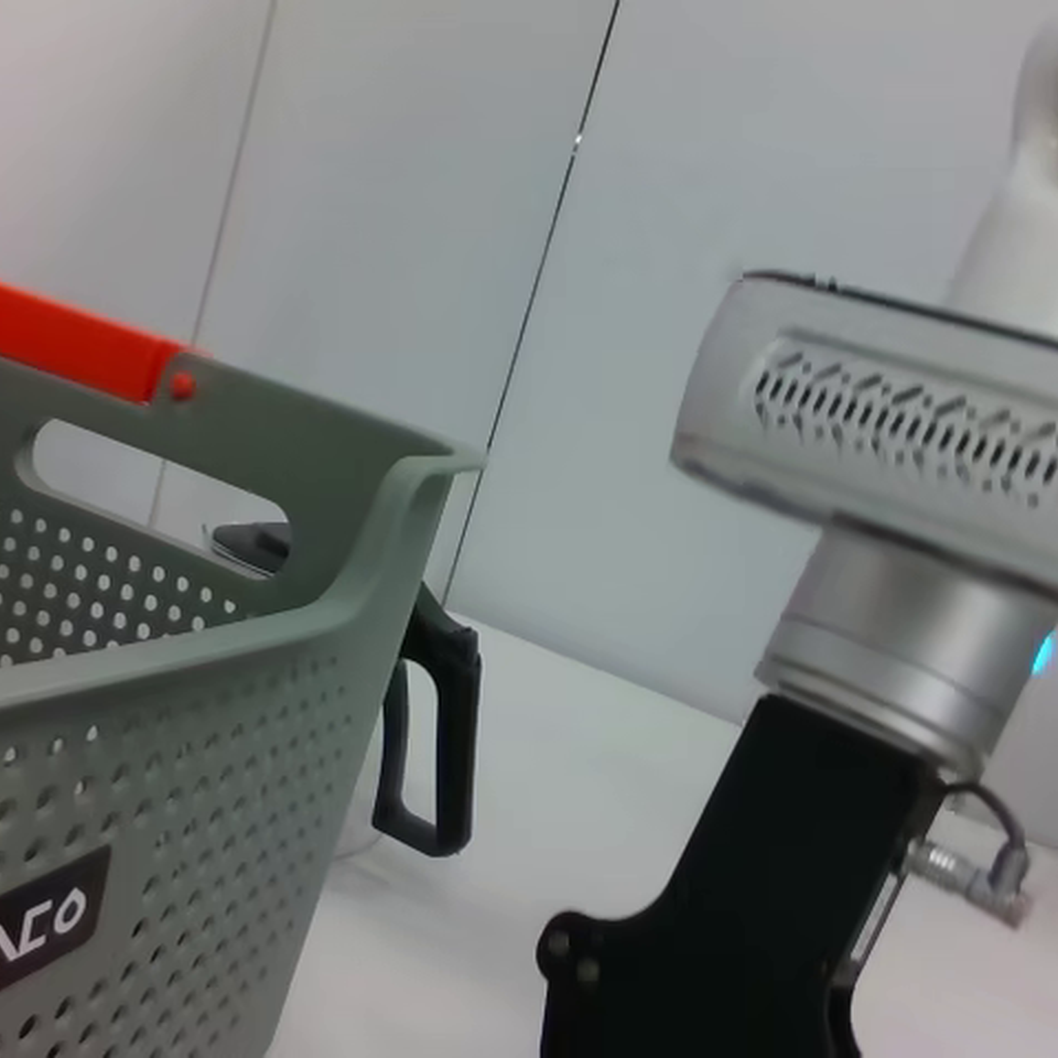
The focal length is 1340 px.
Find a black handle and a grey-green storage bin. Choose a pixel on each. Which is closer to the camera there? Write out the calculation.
Black handle: at (439, 644), depth: about 50.8 cm
Grey-green storage bin: at (60, 748), depth: about 24.0 cm
Compare the depths: 24.0 < 50.8
Closer to the camera: grey-green storage bin
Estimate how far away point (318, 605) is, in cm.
30.9
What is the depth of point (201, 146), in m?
0.614
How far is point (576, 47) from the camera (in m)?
0.905
